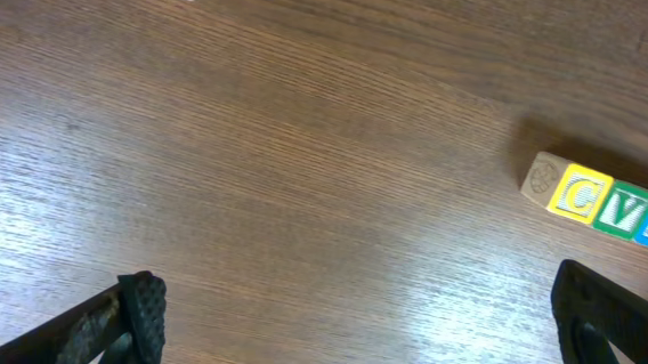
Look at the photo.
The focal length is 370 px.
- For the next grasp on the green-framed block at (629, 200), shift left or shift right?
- From what I can see, right.
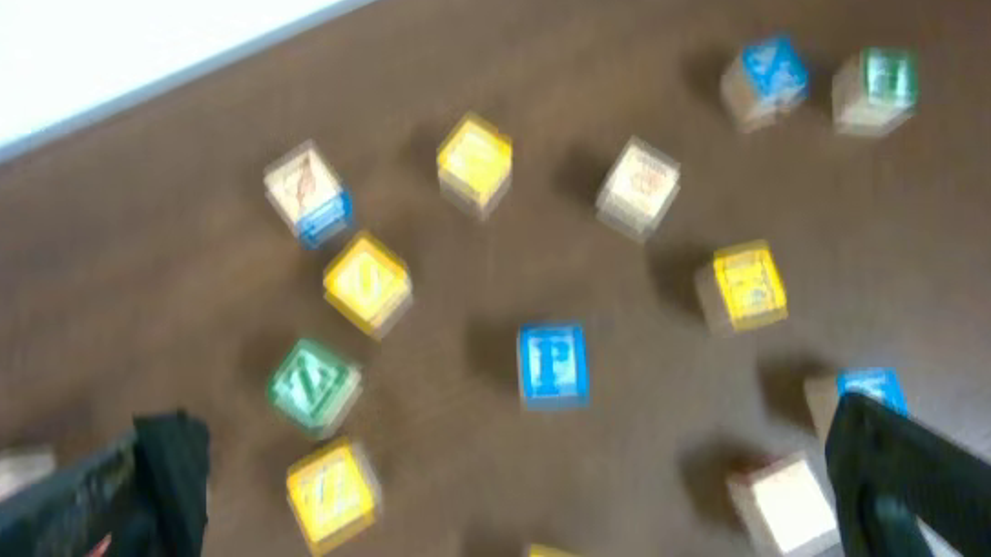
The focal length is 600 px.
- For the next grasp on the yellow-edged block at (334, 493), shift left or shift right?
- From what I can see, left.
